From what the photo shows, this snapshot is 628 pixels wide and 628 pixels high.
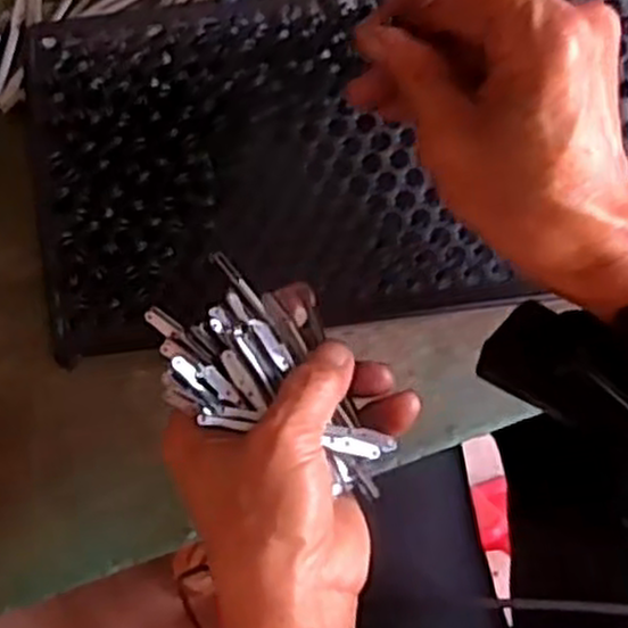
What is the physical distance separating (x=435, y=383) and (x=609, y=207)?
0.152 metres

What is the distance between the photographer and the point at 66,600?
0.949 meters

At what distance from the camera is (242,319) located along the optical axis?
1.078ft

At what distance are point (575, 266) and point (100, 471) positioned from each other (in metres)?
0.245

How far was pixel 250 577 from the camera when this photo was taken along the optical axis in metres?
0.278

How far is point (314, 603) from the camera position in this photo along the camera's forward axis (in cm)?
28.3

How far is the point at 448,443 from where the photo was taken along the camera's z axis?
1.414ft

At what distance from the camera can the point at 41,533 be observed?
1.349ft

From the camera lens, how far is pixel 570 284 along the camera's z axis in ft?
1.025

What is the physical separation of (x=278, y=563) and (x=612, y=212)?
16.0 cm

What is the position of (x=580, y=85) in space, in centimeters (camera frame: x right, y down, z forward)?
(7.9, -6.8, 28.4)

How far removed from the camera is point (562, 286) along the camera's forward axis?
12.34 inches

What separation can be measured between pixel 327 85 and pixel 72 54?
0.357 ft

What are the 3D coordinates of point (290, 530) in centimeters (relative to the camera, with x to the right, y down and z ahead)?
(-0.8, 7.1, 27.8)

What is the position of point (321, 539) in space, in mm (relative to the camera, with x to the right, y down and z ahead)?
(2, 77, 290)

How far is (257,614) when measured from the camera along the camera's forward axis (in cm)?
27.6
